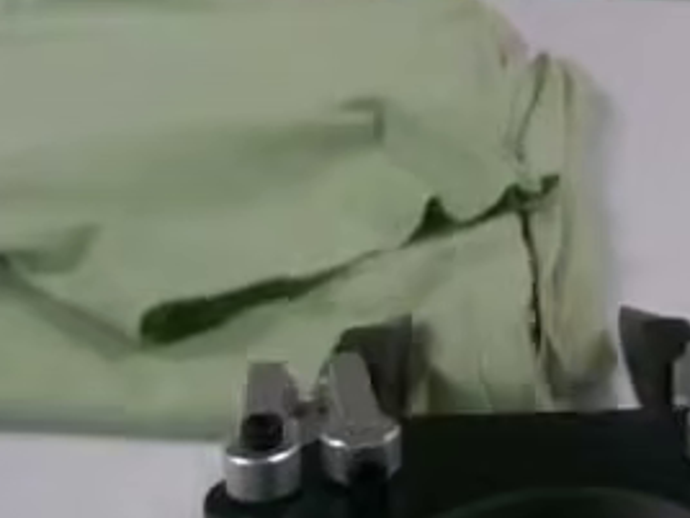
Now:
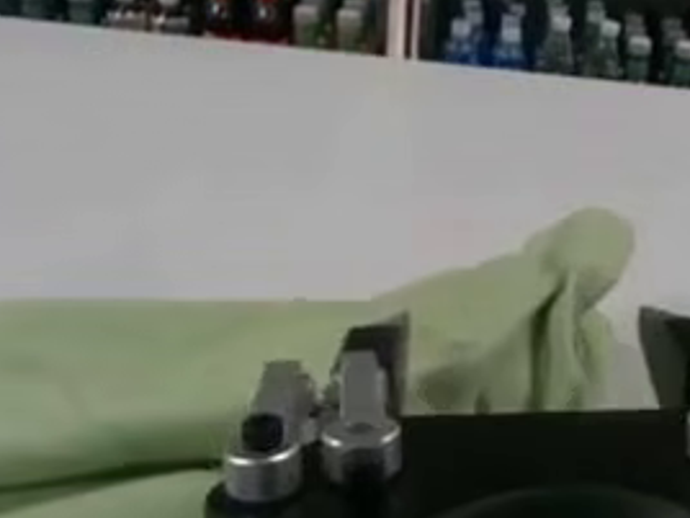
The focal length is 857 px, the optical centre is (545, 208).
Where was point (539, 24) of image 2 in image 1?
out of view
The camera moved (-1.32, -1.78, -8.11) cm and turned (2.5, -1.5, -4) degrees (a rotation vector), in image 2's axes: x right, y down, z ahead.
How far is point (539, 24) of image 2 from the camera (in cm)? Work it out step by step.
Same point in image 1: out of view, so can't triangulate
Depth by eye ≈ 148.1 cm
